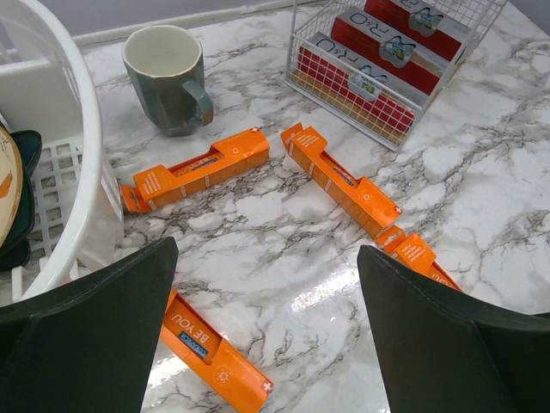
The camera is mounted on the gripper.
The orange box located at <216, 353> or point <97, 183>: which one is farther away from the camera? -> The orange box located at <216, 353>
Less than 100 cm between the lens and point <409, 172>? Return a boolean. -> True
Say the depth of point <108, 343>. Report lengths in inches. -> About 3.6 in
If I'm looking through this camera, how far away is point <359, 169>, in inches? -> About 17.6 in
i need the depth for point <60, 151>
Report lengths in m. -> About 0.412 m
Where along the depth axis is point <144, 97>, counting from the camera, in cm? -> About 37.2 cm
